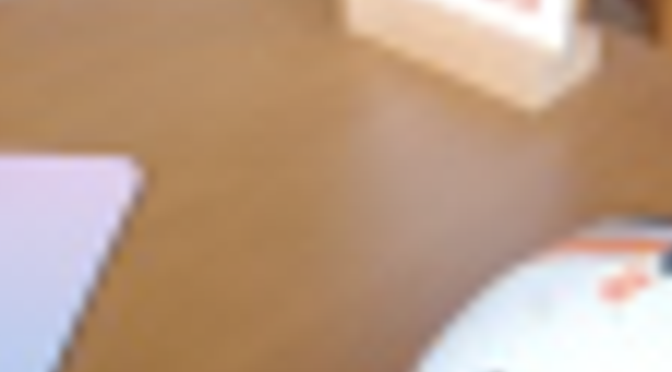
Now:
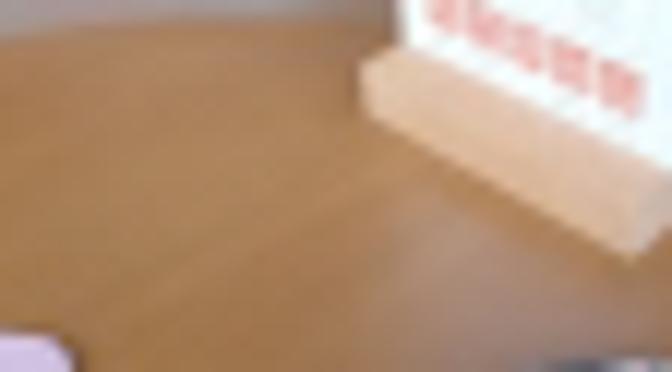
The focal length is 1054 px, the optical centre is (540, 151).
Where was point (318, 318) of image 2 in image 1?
[313, 145]
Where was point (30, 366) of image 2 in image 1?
[105, 175]
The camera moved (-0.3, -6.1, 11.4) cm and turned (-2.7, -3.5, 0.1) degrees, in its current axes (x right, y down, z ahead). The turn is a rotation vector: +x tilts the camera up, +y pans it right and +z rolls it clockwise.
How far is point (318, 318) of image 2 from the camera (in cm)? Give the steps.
In image 1: (313, 145)
Lens distortion: small
With the camera's turn undone = (313, 145) rotated by (2.7, 3.5, -0.1) degrees = (379, 96)
Disparity in y = 96 - 318 = -222 px
Pixels from centre = 96 - 151 = -55 px
Depth = (focal length × move down - pixels from centre × move ahead) / disparity = (1054 × (-6.1) - (-55) × 11.4) / (-222) = (-6429.4 - (-627)) / (-222) = -5802.4 / (-222) = 26.1 cm
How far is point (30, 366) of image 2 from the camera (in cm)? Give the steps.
In image 1: (105, 175)
Lens distortion: too large to triangulate
Depth by eye ≈ 23.3 cm
